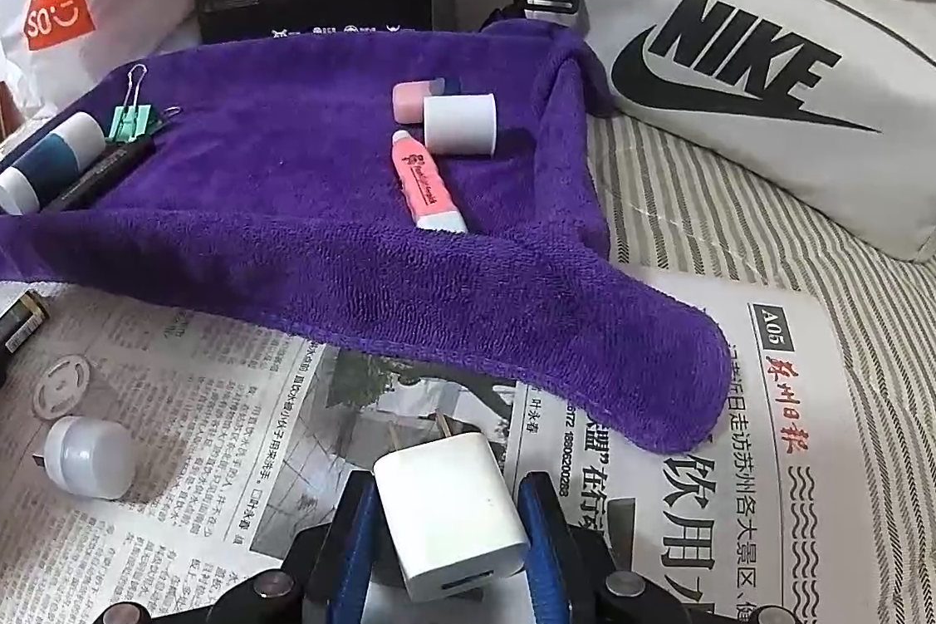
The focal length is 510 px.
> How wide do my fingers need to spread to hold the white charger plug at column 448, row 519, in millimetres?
26 mm
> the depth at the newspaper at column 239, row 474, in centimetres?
13.1 cm
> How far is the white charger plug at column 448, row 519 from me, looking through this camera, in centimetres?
10.0 cm
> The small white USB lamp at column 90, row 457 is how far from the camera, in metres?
0.112 m
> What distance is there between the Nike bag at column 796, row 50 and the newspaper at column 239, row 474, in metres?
0.281 m
